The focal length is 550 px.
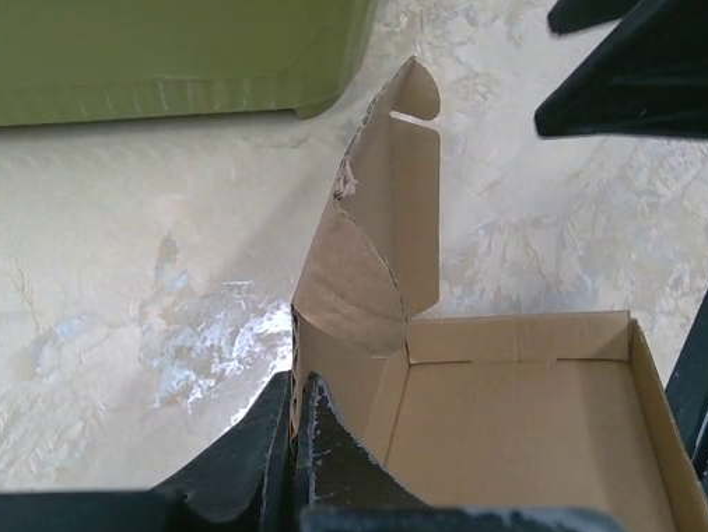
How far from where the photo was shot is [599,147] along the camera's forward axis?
1.487 feet

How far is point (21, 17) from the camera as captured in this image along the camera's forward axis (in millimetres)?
284

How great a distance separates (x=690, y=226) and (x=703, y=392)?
133 millimetres

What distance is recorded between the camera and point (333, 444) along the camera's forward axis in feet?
0.304

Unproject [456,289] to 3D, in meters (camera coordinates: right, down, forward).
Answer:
(0.071, 0.016, 0.383)

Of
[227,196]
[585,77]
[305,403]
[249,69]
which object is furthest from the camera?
[227,196]

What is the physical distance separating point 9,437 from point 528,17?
0.523 metres

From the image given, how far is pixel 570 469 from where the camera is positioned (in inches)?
10.20

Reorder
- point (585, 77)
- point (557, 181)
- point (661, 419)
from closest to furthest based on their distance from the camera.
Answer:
1. point (585, 77)
2. point (661, 419)
3. point (557, 181)

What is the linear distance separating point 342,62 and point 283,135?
0.073m

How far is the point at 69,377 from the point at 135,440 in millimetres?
58

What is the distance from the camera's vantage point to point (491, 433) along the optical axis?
28.8cm

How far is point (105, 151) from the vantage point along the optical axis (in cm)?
39.1

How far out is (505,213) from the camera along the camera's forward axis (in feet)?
1.359

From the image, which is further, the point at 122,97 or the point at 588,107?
the point at 122,97

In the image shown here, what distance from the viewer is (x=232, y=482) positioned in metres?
0.075

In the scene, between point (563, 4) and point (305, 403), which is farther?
point (563, 4)

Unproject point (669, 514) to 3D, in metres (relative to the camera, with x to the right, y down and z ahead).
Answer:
(0.135, 0.106, 0.231)

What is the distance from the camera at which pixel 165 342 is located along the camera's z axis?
1.115 ft

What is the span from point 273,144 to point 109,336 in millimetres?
182

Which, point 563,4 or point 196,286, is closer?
point 563,4

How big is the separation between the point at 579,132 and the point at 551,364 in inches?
5.67

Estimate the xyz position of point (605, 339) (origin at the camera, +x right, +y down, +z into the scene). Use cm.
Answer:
(14.1, 4.1, 30.9)
